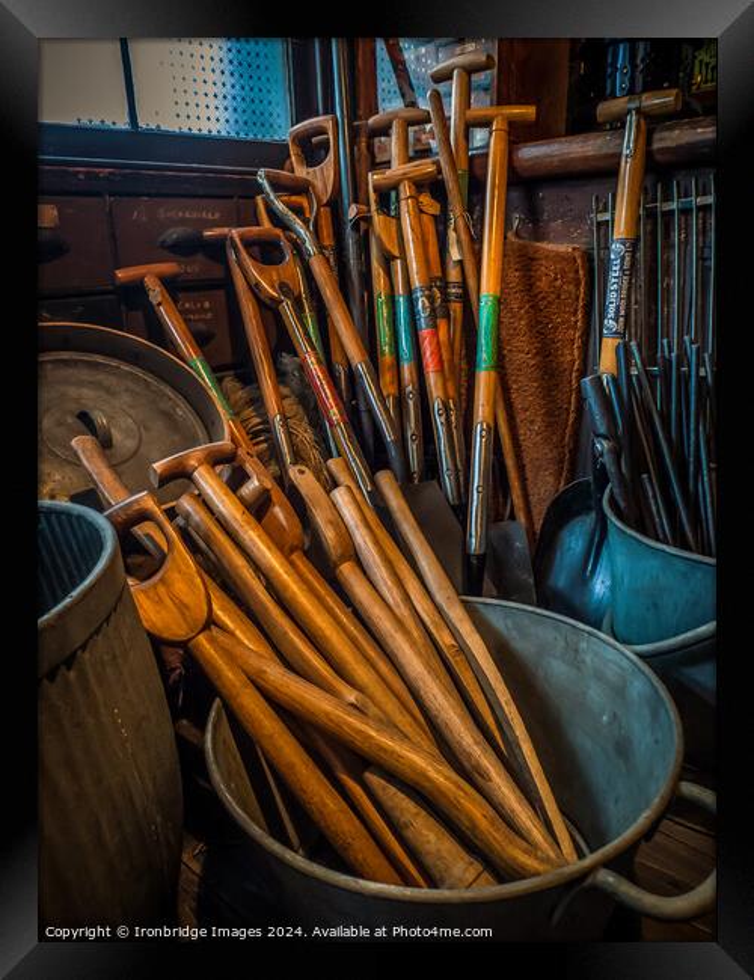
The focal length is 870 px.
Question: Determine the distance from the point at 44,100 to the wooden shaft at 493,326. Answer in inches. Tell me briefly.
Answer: Just about 29.8 inches.

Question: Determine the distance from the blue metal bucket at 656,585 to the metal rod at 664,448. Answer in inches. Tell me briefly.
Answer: Just about 7.7 inches.

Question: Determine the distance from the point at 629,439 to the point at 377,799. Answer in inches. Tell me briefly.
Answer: Just about 23.6 inches.

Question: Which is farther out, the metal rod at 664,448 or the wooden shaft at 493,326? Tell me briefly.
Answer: It would be the wooden shaft.

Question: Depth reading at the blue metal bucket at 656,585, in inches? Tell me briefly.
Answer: It's about 43.3 inches away.

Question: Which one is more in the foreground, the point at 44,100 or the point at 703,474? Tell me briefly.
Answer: The point at 44,100 sits closer.

